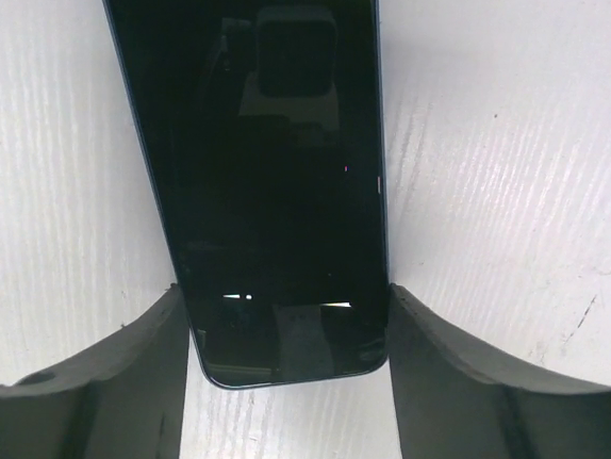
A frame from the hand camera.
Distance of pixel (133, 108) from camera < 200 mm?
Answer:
Yes
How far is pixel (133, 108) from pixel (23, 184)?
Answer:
Approximately 49 mm
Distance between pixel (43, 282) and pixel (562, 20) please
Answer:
Approximately 186 mm
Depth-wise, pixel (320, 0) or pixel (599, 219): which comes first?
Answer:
Pixel (320, 0)
